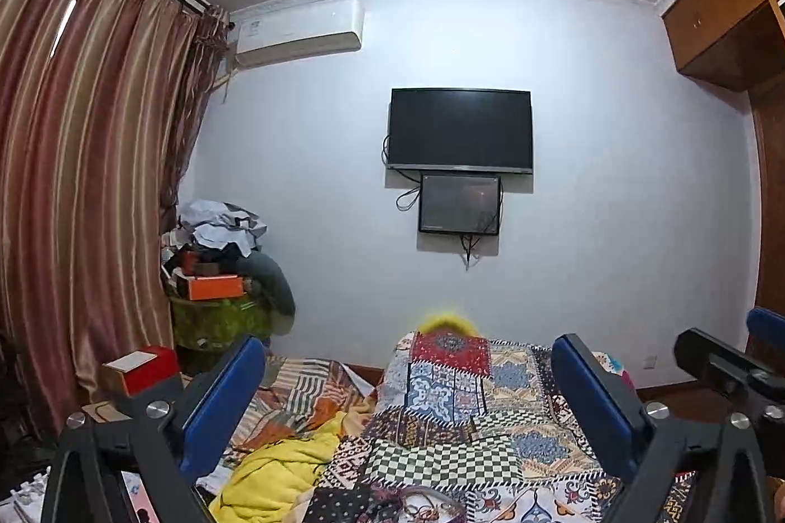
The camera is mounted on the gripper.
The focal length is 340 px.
Operator: How do the smaller screen and the quilt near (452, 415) compare, which is closer to the camera?
Robot: the quilt
Operator: Can the hand, opened 85 centimetres, get around the smaller screen? Return a boolean.
Robot: true
Operator: Pick the nearer of the television and the blanket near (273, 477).
Robot: the blanket
Operator: how far between the smaller screen near (459, 203) and the heart-shaped dish near (427, 521)
No need to be exact.
Robot: ~142 centimetres
Operator: What is the direct line distance between the television near (461, 130) and the quilt? No need to be exact.
Robot: ~132 centimetres
